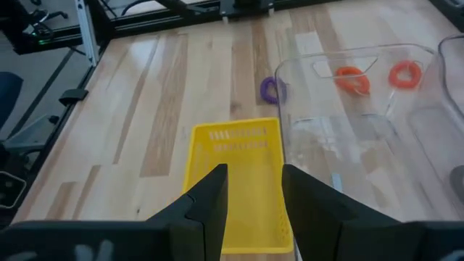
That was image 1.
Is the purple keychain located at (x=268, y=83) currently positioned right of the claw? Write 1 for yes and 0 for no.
1

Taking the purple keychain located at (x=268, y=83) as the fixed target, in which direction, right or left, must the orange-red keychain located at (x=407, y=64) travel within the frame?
left

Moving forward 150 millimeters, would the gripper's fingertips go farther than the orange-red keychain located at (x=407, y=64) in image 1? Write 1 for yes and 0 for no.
0

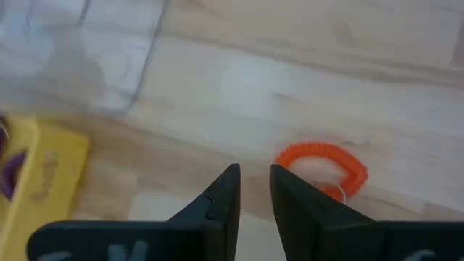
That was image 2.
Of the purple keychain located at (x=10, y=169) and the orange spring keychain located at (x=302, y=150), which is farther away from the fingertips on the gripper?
purple keychain

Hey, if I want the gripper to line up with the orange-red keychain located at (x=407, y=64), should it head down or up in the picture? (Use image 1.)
up

